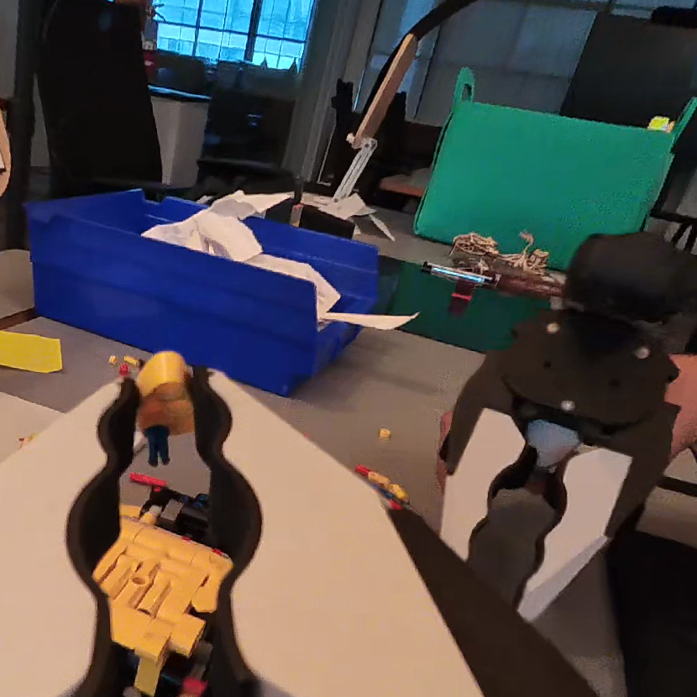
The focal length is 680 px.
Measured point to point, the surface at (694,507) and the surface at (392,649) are five hundred fifty-four millimetres apart.
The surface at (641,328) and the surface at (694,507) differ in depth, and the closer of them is the surface at (641,328).
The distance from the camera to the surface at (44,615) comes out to sixty-eight millimetres.
